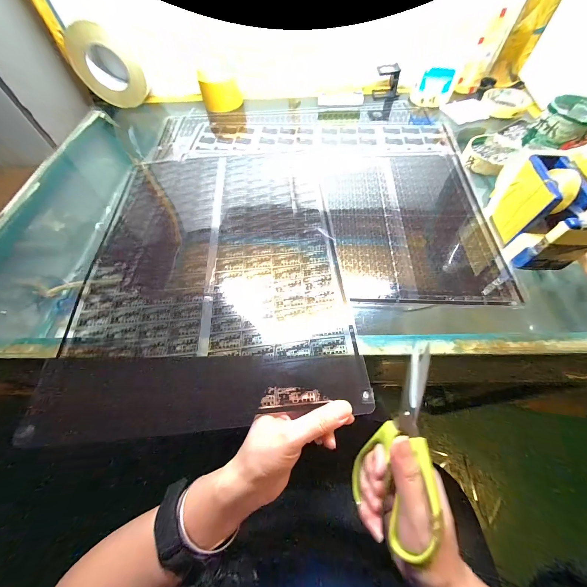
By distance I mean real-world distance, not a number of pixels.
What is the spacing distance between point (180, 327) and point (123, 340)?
0.066 meters

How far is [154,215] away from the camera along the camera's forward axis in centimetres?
39.3

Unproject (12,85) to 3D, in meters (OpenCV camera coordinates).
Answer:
(-0.723, -0.536, 0.646)

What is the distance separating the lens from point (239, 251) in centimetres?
34.8

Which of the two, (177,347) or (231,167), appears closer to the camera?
(177,347)

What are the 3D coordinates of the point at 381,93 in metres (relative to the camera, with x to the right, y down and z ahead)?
(0.201, -0.460, 0.577)

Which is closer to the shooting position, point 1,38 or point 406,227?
point 406,227

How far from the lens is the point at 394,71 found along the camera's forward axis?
0.533m

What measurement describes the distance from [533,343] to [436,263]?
0.132 meters

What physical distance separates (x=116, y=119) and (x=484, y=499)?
1.540m

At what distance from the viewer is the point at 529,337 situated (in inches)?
11.06

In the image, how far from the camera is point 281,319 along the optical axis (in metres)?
0.287

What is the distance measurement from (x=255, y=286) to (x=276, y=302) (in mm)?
37

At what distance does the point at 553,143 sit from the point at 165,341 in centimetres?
53.5

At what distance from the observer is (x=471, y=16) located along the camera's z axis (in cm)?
49.5

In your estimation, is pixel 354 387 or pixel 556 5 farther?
pixel 556 5

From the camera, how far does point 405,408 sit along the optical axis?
0.748 ft

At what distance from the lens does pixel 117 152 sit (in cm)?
68.7

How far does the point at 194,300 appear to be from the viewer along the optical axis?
12.28 inches

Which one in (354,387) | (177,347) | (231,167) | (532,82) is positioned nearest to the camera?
(354,387)

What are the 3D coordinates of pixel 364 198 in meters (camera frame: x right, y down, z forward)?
(0.111, -0.149, 0.395)

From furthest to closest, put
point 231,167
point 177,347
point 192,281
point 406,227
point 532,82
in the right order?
point 532,82
point 231,167
point 406,227
point 192,281
point 177,347

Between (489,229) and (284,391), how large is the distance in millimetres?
358
